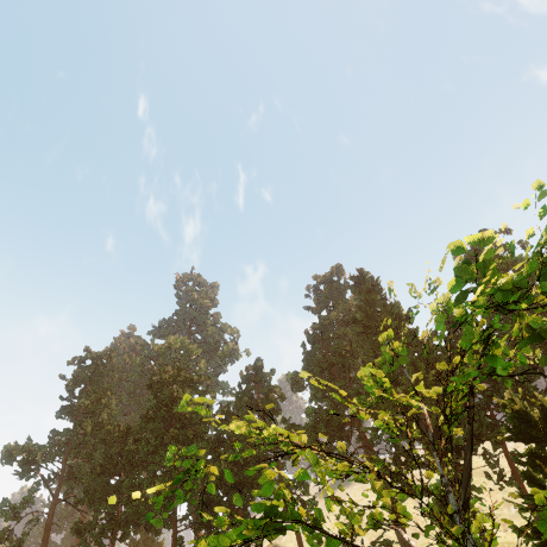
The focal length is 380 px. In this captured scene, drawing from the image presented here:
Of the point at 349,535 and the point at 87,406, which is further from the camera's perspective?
the point at 87,406

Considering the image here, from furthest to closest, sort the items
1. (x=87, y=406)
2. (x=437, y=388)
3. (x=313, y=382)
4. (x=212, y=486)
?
1. (x=87, y=406)
2. (x=212, y=486)
3. (x=313, y=382)
4. (x=437, y=388)

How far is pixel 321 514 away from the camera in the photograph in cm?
710

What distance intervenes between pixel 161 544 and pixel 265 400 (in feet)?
113

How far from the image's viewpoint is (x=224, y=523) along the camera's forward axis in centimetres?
679

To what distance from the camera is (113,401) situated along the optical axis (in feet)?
159

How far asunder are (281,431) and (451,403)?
4307 mm

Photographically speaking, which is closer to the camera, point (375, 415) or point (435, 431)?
point (435, 431)

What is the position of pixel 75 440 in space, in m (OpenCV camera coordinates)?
(-24.48, 20.72, 44.55)

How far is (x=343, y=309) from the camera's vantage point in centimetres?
5384

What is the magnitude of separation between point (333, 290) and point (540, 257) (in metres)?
53.8

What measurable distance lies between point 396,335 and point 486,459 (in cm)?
1304

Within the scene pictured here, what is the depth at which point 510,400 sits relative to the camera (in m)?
18.2

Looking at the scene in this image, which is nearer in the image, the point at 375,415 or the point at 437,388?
the point at 437,388

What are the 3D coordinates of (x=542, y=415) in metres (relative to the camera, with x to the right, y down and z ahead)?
(11.49, 6.20, 17.22)

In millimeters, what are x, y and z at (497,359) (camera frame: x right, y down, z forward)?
(4479, 1777, 8031)

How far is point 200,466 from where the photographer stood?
23.9 ft

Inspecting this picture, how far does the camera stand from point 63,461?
4336 cm

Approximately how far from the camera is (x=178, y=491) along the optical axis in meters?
7.20

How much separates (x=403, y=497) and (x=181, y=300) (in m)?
67.3

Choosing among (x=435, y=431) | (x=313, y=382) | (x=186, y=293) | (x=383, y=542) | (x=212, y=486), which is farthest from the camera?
(x=186, y=293)

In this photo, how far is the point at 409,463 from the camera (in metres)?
33.8

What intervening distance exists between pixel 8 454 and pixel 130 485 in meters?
16.9
